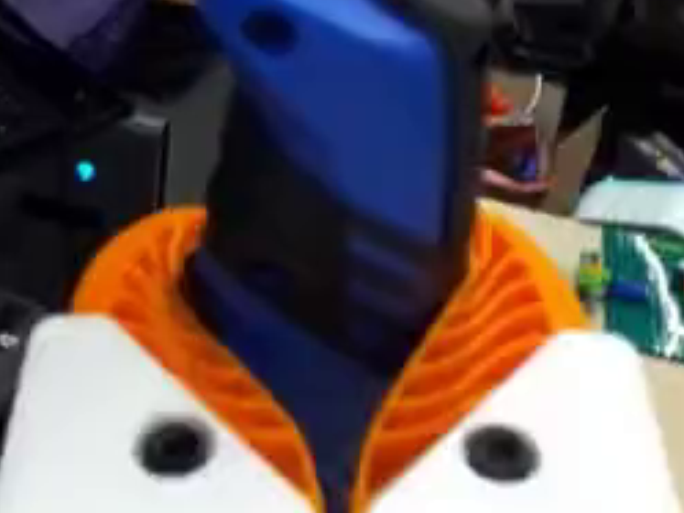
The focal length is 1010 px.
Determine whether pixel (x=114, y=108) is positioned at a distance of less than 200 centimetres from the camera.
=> yes
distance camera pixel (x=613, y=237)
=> The depth is 102.8 centimetres.
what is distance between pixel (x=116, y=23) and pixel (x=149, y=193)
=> Close to 80.8 centimetres.
